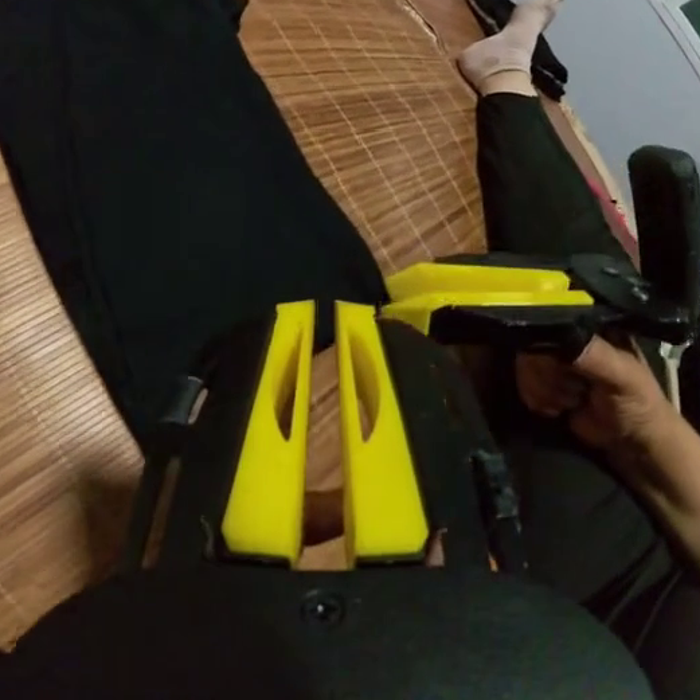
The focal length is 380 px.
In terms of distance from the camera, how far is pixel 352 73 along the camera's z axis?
0.344 m

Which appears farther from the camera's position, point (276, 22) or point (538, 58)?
point (538, 58)

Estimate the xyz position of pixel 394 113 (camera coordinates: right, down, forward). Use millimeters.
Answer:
(53, -260, 368)

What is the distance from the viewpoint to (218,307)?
198 millimetres

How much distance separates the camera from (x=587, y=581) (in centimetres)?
24.2

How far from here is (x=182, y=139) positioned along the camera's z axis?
0.200 metres

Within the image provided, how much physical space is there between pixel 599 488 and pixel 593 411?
0.254 ft

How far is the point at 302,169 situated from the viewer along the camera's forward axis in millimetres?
247

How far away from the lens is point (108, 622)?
43mm

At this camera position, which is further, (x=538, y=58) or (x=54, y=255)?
(x=538, y=58)

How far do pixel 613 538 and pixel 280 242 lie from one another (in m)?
0.343

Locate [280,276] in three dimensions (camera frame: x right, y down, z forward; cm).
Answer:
(-4.2, -4.5, 22.4)

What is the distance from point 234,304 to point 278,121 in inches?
5.96

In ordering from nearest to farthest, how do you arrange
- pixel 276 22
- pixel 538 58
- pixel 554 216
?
pixel 276 22, pixel 554 216, pixel 538 58

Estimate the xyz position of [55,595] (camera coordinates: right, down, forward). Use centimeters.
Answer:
(-14.1, 12.7, 12.9)

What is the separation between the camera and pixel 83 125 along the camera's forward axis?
0.163 metres

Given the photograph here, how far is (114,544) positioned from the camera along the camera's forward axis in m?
0.155

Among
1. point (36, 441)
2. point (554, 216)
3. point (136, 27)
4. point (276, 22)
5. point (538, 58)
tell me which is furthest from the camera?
point (538, 58)

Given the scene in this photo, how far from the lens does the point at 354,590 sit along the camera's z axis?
2.05 inches

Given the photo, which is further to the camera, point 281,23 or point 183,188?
point 281,23

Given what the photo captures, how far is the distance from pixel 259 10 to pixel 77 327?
0.364m

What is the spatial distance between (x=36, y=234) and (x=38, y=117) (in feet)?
0.260

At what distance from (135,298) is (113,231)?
0.039m
